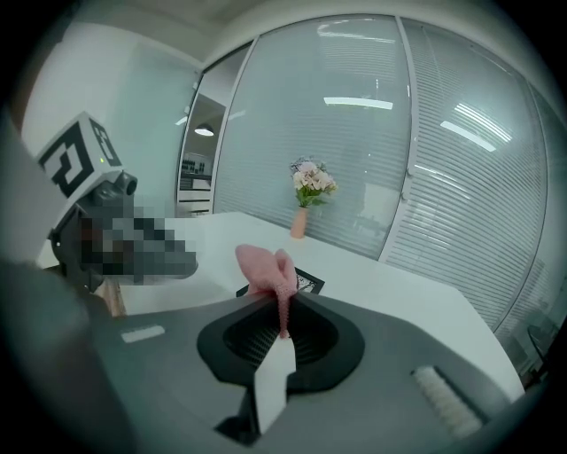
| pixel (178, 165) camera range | 126 cm |
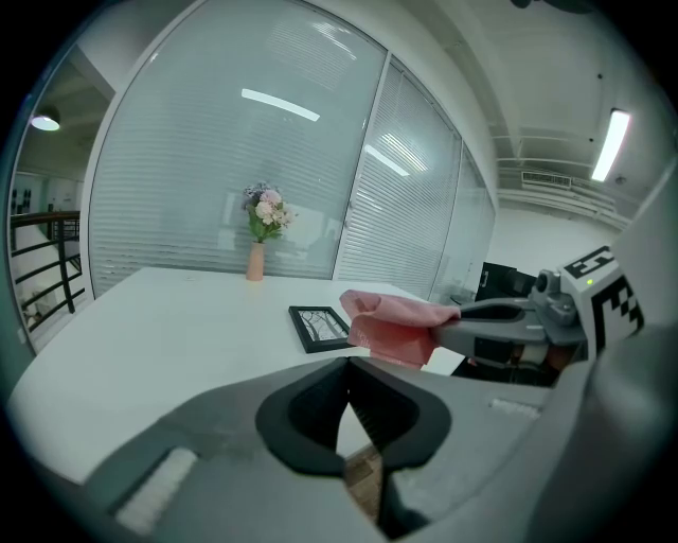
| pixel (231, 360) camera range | 19 cm |
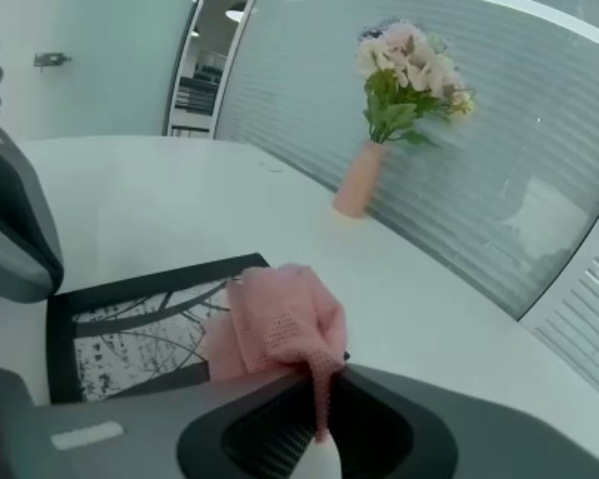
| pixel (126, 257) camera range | 16 cm |
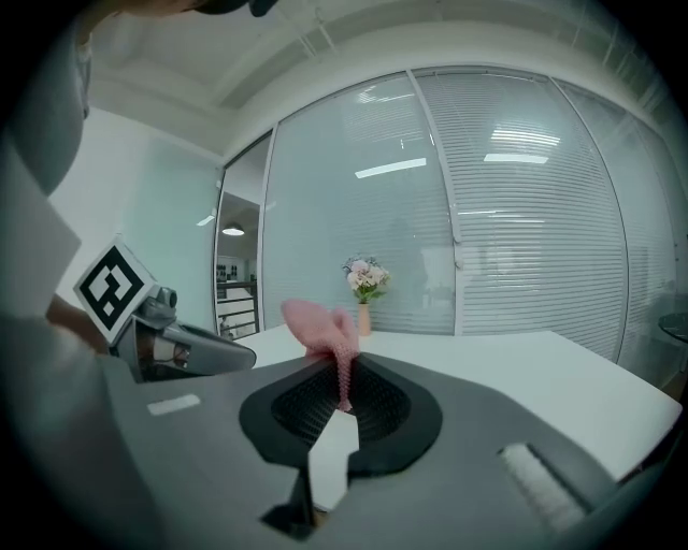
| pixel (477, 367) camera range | 31 cm |
